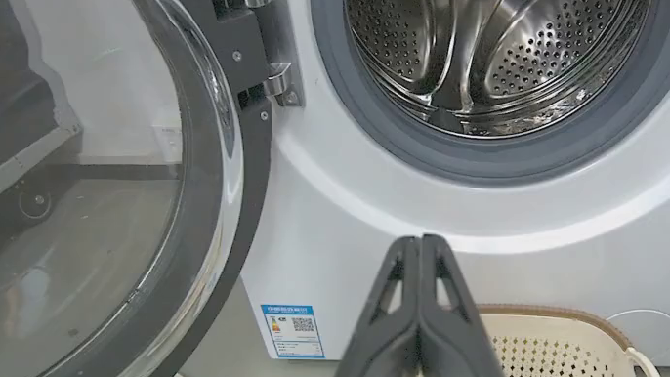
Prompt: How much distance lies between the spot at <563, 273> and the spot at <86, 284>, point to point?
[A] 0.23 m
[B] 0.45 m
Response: B

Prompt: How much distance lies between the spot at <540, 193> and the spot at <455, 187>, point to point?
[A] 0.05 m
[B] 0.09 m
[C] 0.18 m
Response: B

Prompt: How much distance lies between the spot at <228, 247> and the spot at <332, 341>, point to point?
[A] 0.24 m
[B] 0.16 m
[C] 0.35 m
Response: C

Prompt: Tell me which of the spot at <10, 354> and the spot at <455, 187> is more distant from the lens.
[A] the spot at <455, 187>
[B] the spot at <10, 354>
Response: A

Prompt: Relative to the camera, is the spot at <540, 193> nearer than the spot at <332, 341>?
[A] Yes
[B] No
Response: A

